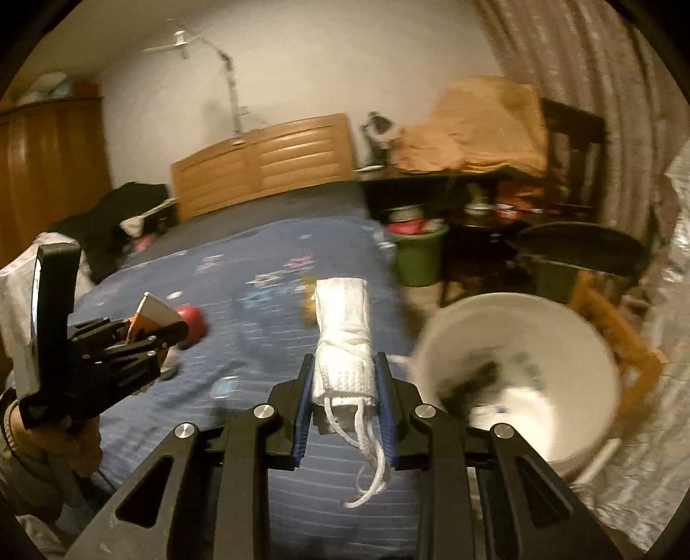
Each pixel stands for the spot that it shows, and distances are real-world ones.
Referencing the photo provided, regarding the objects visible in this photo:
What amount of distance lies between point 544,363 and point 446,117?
1.691 metres

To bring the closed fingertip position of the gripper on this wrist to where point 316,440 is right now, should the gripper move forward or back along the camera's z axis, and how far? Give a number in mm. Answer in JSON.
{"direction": "forward", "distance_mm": 90}

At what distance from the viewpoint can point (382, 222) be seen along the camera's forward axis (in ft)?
4.474

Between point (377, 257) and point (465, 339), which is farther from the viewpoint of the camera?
point (377, 257)

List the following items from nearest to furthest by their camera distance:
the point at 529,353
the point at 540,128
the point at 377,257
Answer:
the point at 529,353, the point at 377,257, the point at 540,128

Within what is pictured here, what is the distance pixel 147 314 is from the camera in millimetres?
181

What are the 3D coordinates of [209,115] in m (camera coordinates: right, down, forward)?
(-1.076, -1.423, 1.553)

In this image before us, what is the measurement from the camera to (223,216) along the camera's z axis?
153.6cm

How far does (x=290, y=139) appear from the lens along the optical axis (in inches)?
65.99

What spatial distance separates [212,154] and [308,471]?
7.252 ft

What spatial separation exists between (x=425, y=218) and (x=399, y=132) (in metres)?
0.818

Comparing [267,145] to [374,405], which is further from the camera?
[267,145]

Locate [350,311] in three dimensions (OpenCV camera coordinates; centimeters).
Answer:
(0.3, 0.9, 13.0)

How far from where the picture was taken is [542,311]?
30.0 cm

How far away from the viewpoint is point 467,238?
1222 millimetres

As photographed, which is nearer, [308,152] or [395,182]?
[395,182]

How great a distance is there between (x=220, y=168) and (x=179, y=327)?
79.76 inches

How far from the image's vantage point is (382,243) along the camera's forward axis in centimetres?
87.8

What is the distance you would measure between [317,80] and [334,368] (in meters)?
2.113

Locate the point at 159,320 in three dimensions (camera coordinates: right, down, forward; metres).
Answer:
(-0.162, 0.023, 0.190)

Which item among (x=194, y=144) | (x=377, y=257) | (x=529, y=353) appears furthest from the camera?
(x=194, y=144)

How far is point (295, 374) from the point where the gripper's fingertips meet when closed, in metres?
0.185

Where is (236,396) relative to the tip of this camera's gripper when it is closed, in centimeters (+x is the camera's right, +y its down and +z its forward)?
(-12.6, 8.2, 14.3)

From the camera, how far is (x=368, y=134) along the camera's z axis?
1.678m

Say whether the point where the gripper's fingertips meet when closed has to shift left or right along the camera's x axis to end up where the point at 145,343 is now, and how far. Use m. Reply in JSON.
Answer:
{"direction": "left", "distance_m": 0.150}

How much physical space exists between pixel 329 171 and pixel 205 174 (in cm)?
101.6

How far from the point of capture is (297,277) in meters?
0.541
